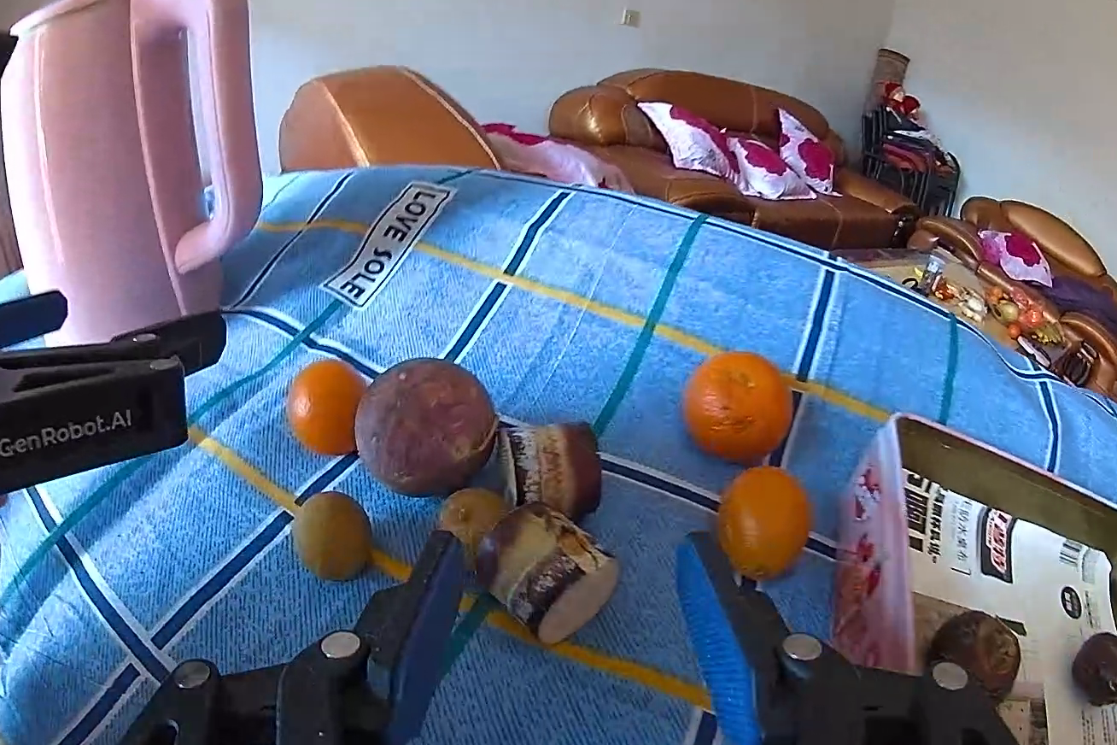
Reply with right or left: which side of the large dark brown round fruit at [424, 418] is the pink tin box at [875, 630] on in the image?
Right
I'm curious, is the large dark brown round fruit at [424, 418] wider than 0.98 inches? (Y/N)
Y
With respect to the image's vertical axis, is the large dark brown round fruit at [424, 418] displaced down or up from the pink tin box at [875, 630]?
Up
